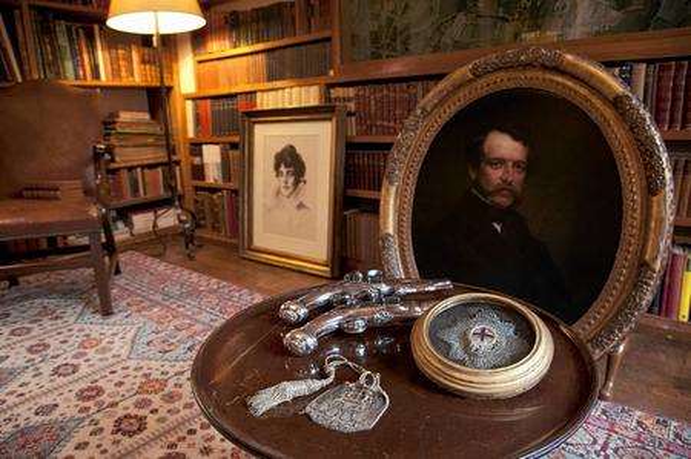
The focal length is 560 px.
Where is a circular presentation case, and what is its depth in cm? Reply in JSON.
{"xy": [482, 346], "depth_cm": 71.0}
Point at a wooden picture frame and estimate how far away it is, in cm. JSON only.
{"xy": [619, 158], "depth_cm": 106.7}
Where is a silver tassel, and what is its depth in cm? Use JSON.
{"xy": [286, 392], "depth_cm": 68.3}
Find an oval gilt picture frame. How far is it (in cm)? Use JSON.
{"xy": [545, 192], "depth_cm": 118.5}
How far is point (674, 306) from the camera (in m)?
1.277
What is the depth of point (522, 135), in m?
1.210
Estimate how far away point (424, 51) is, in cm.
156.4
